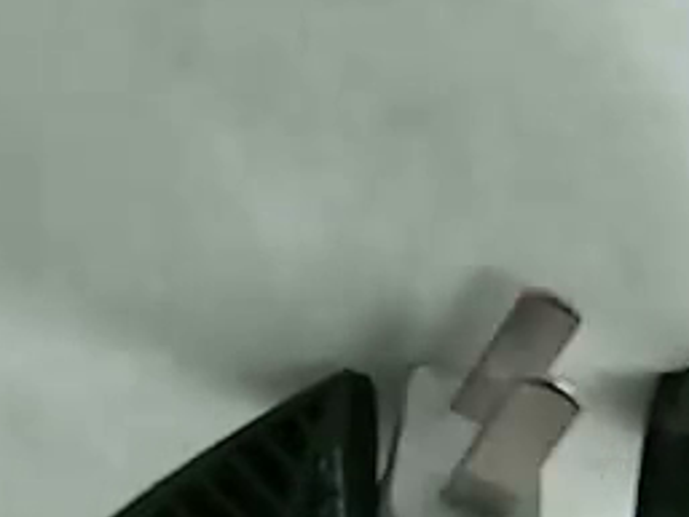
Q1. Using depth, how far is the plug at pixel x=462, y=502 from point x=44, y=14? I need it in centimeters. Digits only.
A1. 6.2

Q2. Under 20 centimeters from the camera, the plug at pixel x=462, y=502?
A2. Yes

Q3. What's the range from the camera to point x=470, y=162? I need it in centimeters. Digits only.
A3. 12.1

Q4. From the camera, how far is point x=81, y=164? I need it in centimeters. Digits only.
A4. 12.5

